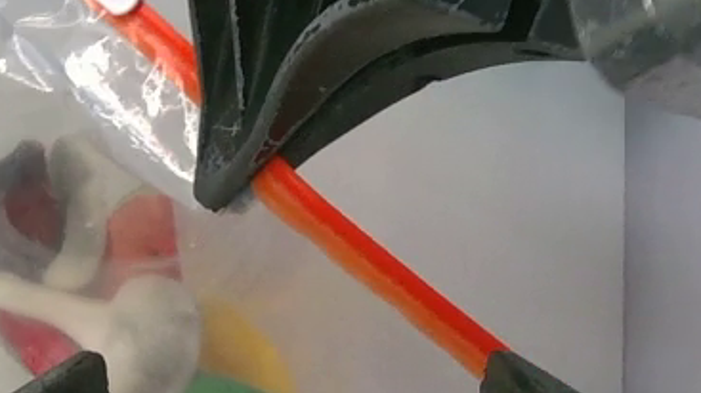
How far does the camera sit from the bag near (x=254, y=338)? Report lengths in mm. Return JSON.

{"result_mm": 490}

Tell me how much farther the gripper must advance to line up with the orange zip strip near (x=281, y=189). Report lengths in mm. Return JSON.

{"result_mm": 66}

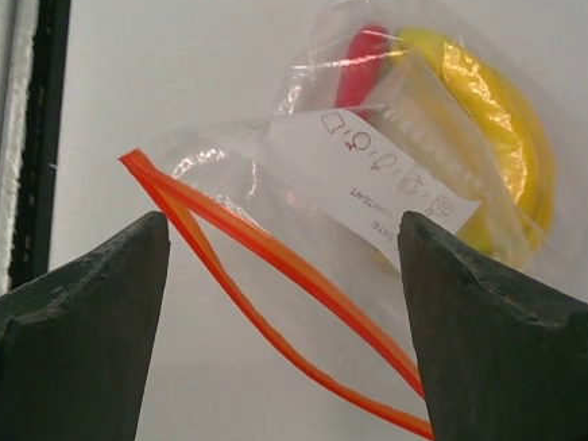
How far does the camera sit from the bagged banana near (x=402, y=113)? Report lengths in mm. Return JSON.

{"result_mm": 287}

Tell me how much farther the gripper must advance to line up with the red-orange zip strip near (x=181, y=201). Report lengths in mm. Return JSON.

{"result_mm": 61}

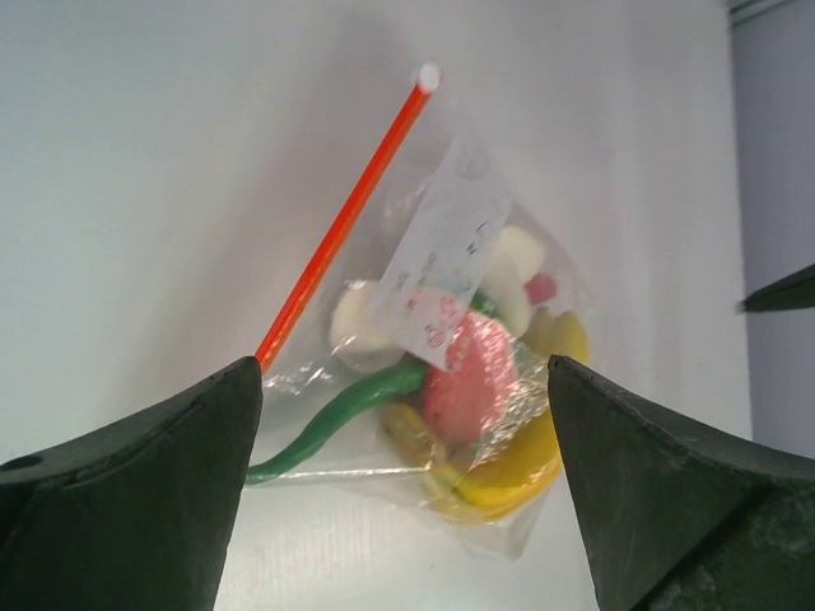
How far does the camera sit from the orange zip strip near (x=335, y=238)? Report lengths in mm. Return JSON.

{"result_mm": 273}

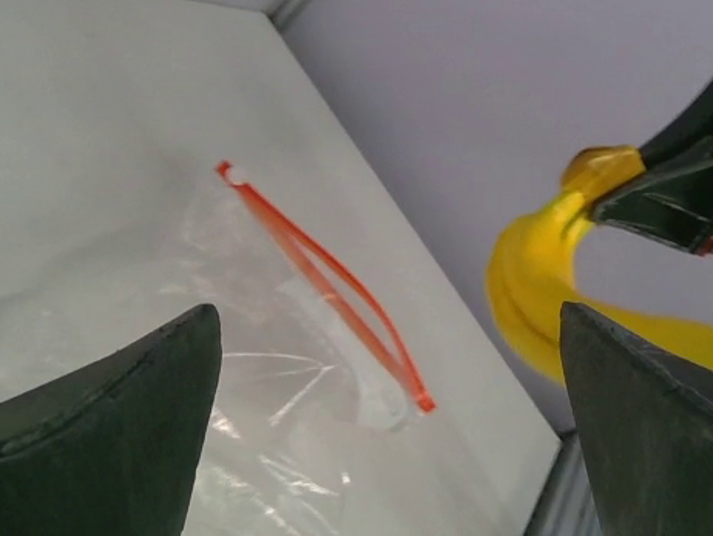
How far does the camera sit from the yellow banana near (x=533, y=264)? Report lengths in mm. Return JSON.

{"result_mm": 315}

